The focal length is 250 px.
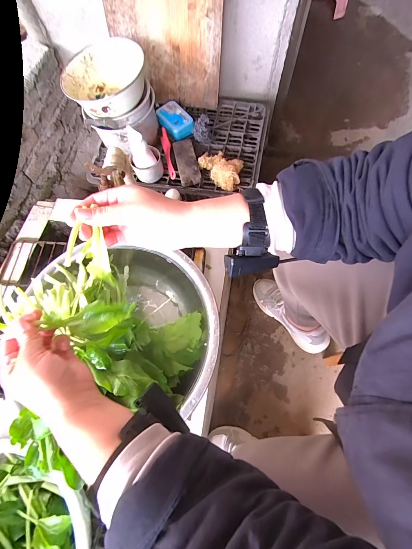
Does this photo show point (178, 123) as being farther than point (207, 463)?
Yes

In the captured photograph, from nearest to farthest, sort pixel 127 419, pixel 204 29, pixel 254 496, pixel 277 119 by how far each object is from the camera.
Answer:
1. pixel 254 496
2. pixel 127 419
3. pixel 204 29
4. pixel 277 119

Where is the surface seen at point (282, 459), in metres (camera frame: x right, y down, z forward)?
(0.091, 0.220, 0.302)

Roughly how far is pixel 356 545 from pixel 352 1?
110.17 inches

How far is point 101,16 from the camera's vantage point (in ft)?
2.168

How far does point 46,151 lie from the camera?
2.823 feet

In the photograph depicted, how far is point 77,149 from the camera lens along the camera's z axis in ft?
3.303

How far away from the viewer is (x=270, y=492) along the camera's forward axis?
0.217 meters

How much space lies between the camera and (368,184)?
25.6 cm

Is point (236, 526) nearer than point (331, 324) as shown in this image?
Yes

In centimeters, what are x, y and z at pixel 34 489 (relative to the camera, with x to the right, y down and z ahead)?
(-27.5, 34.4, 40.6)

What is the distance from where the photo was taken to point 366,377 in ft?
0.677

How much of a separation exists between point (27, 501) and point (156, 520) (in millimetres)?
360

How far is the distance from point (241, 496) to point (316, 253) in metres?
0.250

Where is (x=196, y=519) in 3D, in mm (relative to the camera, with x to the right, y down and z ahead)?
(-7, 182, 189)

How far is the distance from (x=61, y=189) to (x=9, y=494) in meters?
0.869

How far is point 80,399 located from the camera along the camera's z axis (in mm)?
251

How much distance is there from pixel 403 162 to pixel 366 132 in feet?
3.873

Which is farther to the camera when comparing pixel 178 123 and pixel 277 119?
pixel 277 119

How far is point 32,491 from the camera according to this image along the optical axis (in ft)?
1.324

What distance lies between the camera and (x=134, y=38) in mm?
680

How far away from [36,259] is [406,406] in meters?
0.771

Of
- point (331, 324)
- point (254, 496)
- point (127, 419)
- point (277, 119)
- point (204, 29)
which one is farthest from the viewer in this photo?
point (277, 119)
